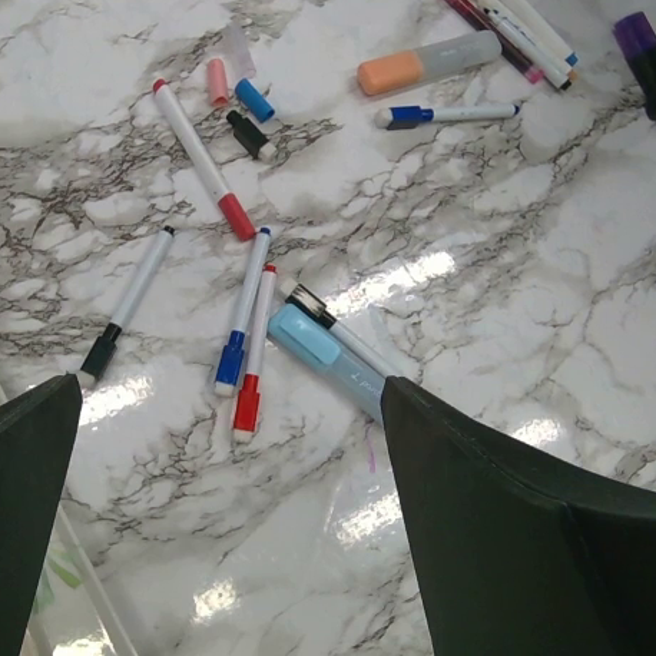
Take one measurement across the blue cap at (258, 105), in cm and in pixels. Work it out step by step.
Physical size ≈ 3.2 cm
Edges: (238, 84), (269, 117)
Size in the image = √((269 − 238)² + (117 − 84)²) = 45 px
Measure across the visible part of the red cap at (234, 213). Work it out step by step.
Physical size ≈ 3.2 cm
Edges: (224, 197), (250, 238)
Size in the image = √((250 − 224)² + (238 − 197)²) = 49 px
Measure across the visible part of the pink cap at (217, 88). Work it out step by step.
Physical size ≈ 3.3 cm
Edges: (213, 59), (220, 106)
Size in the image = √((220 − 213)² + (106 − 59)²) = 48 px
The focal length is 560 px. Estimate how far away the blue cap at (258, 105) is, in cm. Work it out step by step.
Depth = focal length × physical size ÷ size in the image = 560 × 3.2 ÷ 45 = 39.8 cm
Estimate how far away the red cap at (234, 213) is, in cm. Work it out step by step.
Depth = focal length × physical size ÷ size in the image = 560 × 3.2 ÷ 49 = 36.6 cm
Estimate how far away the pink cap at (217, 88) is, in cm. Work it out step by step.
Depth = focal length × physical size ÷ size in the image = 560 × 3.3 ÷ 48 = 38.5 cm
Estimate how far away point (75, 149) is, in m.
0.362
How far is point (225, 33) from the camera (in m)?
0.397
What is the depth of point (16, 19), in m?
0.376
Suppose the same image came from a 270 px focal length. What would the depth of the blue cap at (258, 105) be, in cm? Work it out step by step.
Depth = focal length × physical size ÷ size in the image = 270 × 3.2 ÷ 45 = 19.2 cm
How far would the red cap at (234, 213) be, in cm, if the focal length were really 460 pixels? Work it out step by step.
Depth = focal length × physical size ÷ size in the image = 460 × 3.2 ÷ 49 = 30.0 cm
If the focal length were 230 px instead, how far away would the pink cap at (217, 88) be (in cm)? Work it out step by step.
Depth = focal length × physical size ÷ size in the image = 230 × 3.3 ÷ 48 = 15.8 cm
